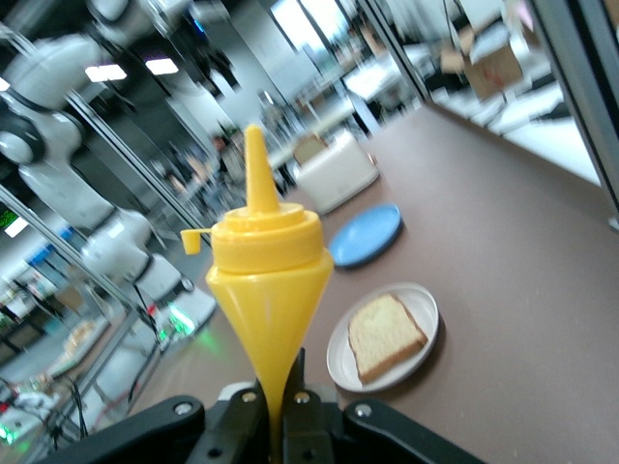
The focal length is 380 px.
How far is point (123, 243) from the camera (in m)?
1.033
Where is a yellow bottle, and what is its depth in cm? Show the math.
Pixel: (267, 277)
Endpoints: (223, 310), (332, 266)
Size in pixels = √((332 − 223)² + (310 − 266)²) = 118 px
True size ≈ 3.8 cm
Depth = focal length × true size / size in pixels = 380 × 3.8 / 118 = 12.2 cm
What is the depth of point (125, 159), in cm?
165.6
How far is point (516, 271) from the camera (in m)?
0.536
